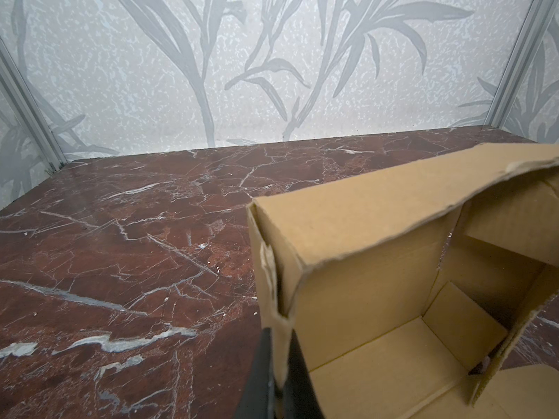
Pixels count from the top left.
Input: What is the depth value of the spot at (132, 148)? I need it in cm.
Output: 62.5 cm
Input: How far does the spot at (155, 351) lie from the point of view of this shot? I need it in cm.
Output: 20.9 cm
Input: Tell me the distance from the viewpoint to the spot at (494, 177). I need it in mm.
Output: 97 mm
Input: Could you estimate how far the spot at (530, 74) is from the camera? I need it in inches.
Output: 23.3 in
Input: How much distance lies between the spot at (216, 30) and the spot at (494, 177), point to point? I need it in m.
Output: 0.601 m
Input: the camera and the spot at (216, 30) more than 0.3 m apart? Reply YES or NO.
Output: YES
